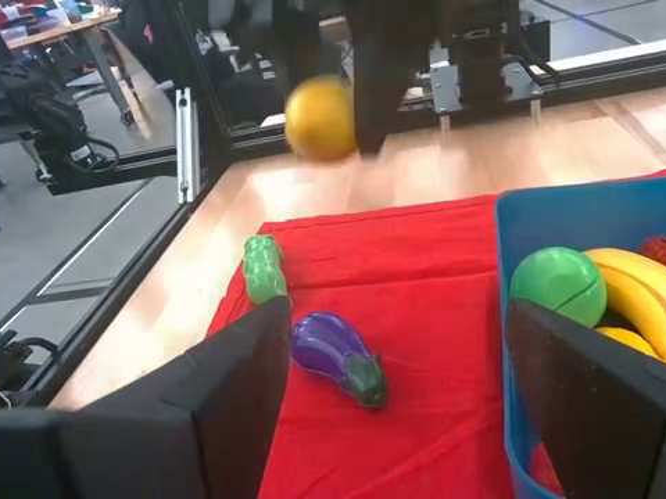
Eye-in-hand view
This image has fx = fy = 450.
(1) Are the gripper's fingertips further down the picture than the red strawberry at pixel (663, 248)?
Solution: Yep
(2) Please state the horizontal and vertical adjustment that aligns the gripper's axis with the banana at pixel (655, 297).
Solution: Right 13.7 cm / down 4.7 cm
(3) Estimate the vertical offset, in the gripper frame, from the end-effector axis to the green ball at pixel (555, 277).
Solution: Down 4.0 cm
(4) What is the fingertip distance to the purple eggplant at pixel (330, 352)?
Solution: ~15.1 cm
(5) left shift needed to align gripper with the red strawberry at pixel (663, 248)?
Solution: Nope
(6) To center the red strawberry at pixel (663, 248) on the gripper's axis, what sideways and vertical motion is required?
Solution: Right 15.8 cm / down 3.3 cm
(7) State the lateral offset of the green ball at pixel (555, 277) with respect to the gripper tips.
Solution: Right 8.9 cm
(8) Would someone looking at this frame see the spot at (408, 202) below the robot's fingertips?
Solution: Nope
